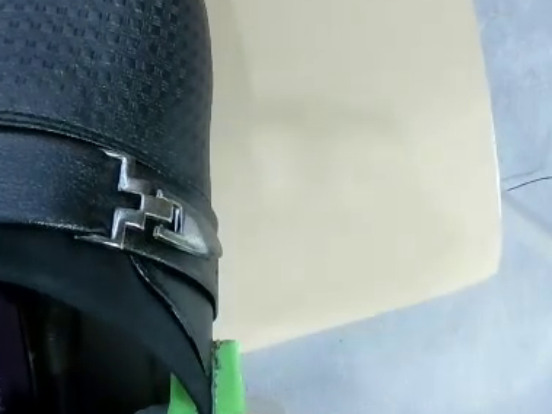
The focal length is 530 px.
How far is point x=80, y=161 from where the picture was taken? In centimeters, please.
Approximately 10.1 centimeters.
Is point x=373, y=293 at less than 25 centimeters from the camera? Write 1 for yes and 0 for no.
0
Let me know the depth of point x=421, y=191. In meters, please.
Somewhere near 0.327 meters.
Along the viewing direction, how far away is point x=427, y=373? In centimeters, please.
I'd estimate 157.0 centimeters.
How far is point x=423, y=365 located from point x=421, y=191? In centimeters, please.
It comes to 137.4 centimeters.
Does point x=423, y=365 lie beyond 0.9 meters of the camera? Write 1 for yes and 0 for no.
1
